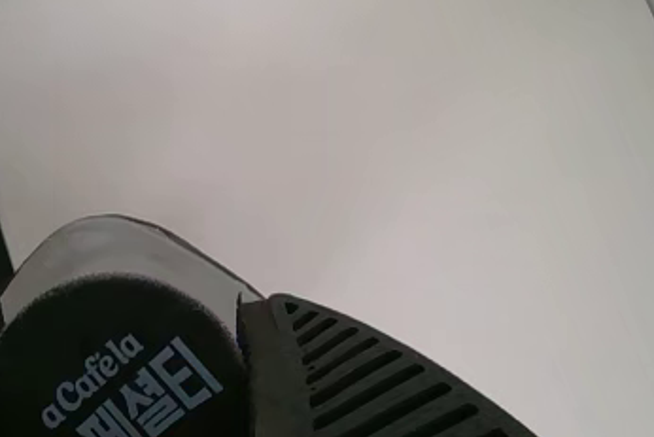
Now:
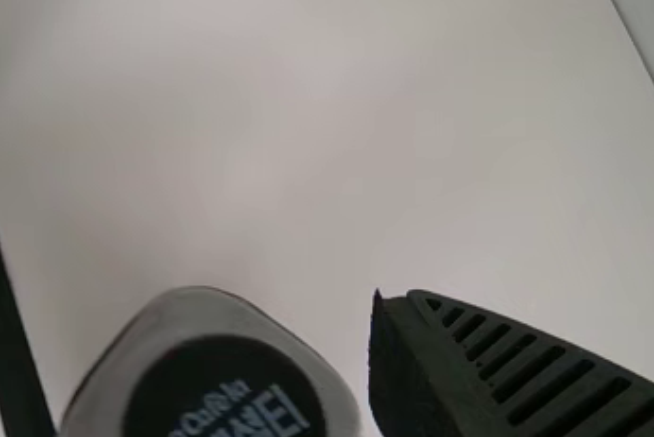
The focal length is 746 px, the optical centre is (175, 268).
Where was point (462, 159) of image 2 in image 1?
[459, 87]
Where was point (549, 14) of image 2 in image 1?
out of view
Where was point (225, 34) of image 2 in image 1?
out of view
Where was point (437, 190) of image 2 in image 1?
[434, 117]
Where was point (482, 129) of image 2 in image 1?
[480, 56]
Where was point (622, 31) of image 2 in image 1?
out of view
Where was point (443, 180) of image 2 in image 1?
[440, 108]
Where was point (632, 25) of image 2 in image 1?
out of view
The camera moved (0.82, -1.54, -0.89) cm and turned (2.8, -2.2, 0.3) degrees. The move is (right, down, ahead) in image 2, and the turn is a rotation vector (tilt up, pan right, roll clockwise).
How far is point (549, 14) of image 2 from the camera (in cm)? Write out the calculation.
In image 1: out of view, so can't triangulate
Estimated depth ≈ 34.3 cm
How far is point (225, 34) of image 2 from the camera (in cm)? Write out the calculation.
In image 1: out of view, so can't triangulate
Estimated depth ≈ 33.7 cm
